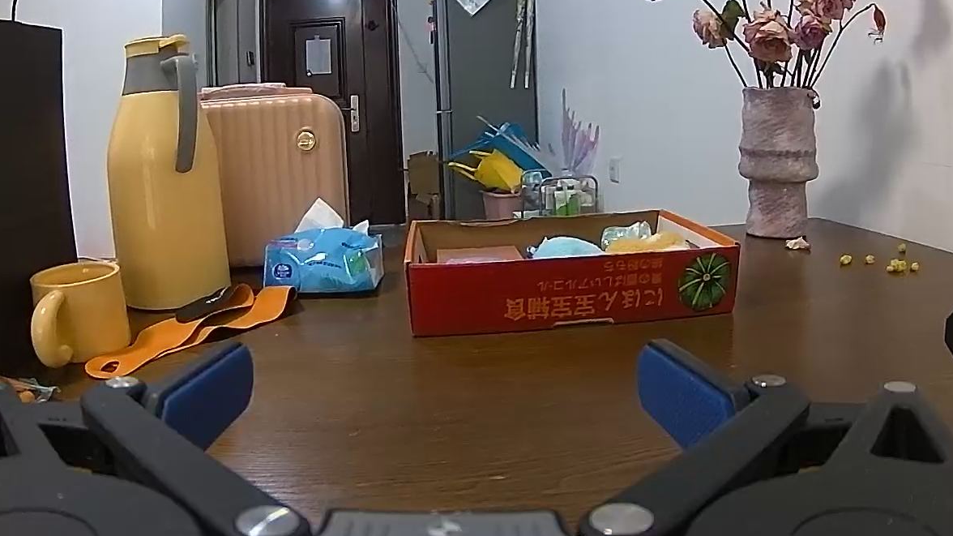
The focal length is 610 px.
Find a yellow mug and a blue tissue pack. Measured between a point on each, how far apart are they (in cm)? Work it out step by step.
Yellow mug: at (74, 313), depth ≈ 46.0 cm
Blue tissue pack: at (325, 266), depth ≈ 67.8 cm
Difference in the image plane ≈ 19.5 cm
Depth difference = 67.8 - 46.0 = 21.8 cm
Distance = √(difference in the image plane² + depth difference²) = √(19.5² + 21.8²) = 29.2 cm
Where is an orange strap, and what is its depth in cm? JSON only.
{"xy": [191, 333], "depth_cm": 53.8}
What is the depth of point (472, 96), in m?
3.378
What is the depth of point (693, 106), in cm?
158.2
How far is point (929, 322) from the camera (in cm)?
45.3
